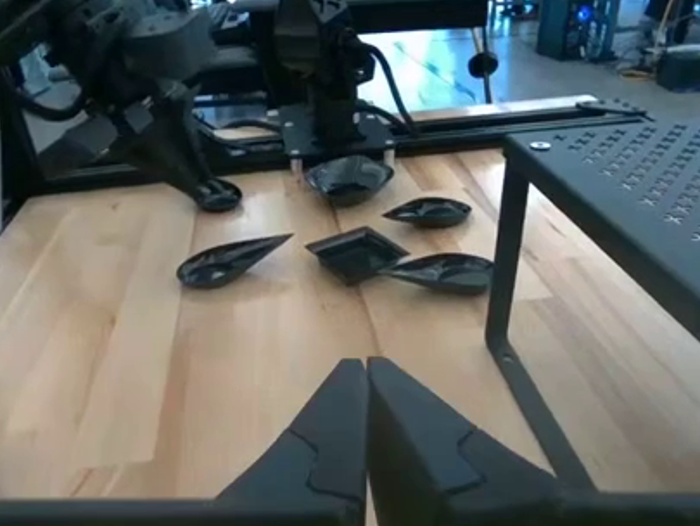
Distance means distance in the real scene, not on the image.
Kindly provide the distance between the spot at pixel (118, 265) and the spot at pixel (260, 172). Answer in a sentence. The distance from the spot at pixel (118, 265) to the spot at pixel (260, 172) is 8.8 inches.
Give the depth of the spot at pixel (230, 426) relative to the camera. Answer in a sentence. The scene depth at the spot at pixel (230, 426) is 12.3 inches.
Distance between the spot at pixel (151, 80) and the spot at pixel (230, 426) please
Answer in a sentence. The straight-line distance between the spot at pixel (151, 80) and the spot at pixel (230, 426) is 9.7 inches.
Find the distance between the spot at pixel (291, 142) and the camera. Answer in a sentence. The spot at pixel (291, 142) appears at a camera distance of 25.6 inches.
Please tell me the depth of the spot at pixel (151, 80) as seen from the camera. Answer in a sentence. In camera coordinates, the spot at pixel (151, 80) has a depth of 15.4 inches.
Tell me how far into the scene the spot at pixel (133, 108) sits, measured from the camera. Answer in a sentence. In this image, the depth of the spot at pixel (133, 108) is roughly 15.4 inches.
